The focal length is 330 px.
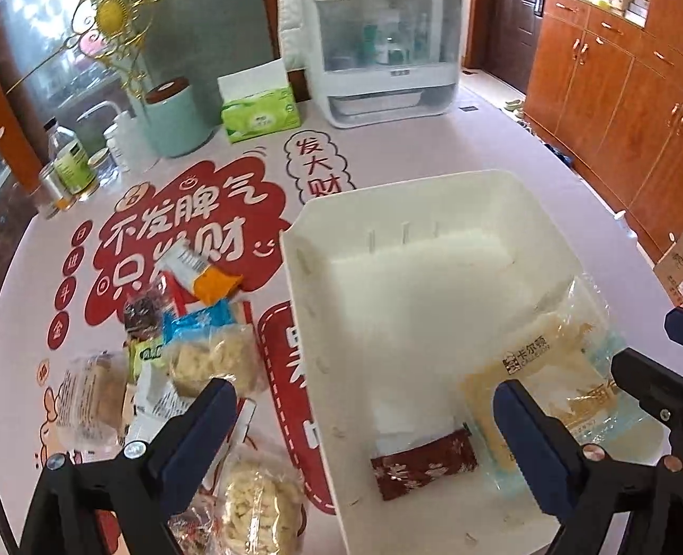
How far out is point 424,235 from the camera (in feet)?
1.141

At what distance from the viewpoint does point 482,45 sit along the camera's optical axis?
231.9 centimetres

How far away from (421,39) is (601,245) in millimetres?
414

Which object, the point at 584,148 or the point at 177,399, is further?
the point at 584,148

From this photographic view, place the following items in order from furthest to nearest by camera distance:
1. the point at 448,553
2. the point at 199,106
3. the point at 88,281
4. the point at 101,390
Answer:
the point at 199,106 > the point at 88,281 > the point at 101,390 > the point at 448,553

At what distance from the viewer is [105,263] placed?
0.397m

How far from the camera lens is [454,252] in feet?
1.123

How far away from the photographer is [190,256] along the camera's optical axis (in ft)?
1.169

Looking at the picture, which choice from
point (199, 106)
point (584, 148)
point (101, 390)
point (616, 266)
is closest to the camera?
point (101, 390)

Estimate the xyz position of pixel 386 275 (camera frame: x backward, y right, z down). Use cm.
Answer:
(-33.4, 4.7, -0.2)

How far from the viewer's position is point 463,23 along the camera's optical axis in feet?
1.256

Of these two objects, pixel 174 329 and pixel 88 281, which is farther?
pixel 88 281

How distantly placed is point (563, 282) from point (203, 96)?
25.66 inches

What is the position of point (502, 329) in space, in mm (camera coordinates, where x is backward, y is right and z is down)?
(-287, 156, 50)

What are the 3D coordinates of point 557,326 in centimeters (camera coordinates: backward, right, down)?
(-20.9, 16.6, 3.6)

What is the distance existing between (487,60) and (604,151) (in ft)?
5.976

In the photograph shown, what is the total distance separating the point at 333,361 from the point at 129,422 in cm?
22.0

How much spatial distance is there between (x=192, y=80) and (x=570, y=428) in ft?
2.543

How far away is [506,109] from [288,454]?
98.98 inches

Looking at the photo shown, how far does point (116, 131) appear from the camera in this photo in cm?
44.9

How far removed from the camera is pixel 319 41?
37.7 cm

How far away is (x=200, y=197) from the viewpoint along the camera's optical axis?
17.66 inches

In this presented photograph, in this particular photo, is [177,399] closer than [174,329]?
Yes
